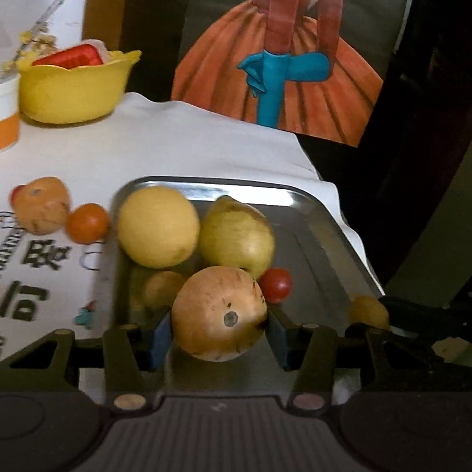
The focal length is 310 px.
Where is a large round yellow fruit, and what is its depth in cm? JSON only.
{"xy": [158, 226], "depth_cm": 18.8}
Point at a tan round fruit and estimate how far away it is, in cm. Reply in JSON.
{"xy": [220, 307], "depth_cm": 13.7}
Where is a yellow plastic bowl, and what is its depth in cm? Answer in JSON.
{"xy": [55, 94], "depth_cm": 32.2}
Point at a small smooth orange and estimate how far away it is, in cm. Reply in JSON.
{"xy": [87, 226], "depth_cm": 20.7}
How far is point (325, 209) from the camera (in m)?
0.294
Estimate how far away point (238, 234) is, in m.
0.191
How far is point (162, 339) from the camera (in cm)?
12.2
